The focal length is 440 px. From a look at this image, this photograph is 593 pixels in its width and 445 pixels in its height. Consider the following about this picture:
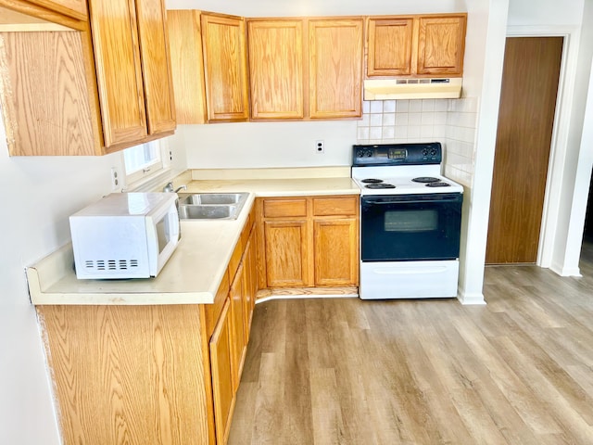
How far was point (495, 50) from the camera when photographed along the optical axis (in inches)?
119

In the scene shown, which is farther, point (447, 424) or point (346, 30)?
point (346, 30)

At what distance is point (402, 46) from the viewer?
3355 mm

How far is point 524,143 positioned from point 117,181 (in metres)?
3.46

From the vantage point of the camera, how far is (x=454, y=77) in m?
3.41

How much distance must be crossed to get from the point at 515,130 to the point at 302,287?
2.37 metres

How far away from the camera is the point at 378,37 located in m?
3.35

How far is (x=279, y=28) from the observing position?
3318 millimetres

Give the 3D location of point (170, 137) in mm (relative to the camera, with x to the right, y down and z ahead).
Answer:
(-948, -636, 3312)

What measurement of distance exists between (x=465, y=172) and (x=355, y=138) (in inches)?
38.3

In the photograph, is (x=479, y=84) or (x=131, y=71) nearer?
(x=131, y=71)

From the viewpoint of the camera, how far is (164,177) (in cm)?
317

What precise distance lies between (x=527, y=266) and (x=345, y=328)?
2.18 metres

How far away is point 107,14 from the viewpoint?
1.46 m

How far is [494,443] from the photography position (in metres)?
2.03

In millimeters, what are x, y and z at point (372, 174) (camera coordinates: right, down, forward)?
(659, -411, 3807)

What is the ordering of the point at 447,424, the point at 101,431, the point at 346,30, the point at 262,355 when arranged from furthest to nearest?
the point at 346,30, the point at 262,355, the point at 447,424, the point at 101,431

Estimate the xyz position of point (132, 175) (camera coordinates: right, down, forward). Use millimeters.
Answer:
(-954, -273, 2576)

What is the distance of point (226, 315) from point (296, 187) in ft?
5.40

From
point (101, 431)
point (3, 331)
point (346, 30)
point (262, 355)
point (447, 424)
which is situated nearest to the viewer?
point (3, 331)

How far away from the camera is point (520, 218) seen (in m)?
4.12

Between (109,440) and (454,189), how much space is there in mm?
2716

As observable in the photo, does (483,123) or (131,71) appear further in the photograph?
(483,123)
